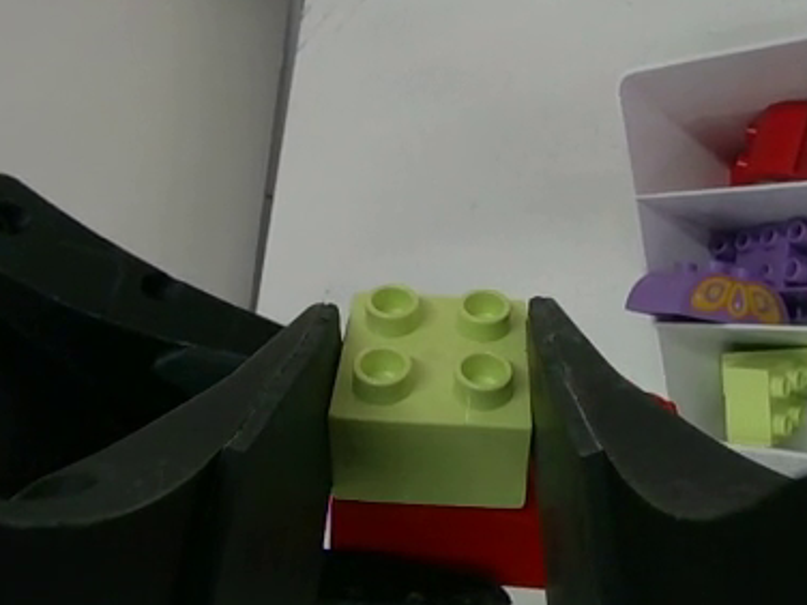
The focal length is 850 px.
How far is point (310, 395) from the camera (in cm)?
11.2
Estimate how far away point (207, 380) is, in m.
0.177
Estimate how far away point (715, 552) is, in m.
0.045
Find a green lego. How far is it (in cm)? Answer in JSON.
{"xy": [430, 412], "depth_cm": 12.7}
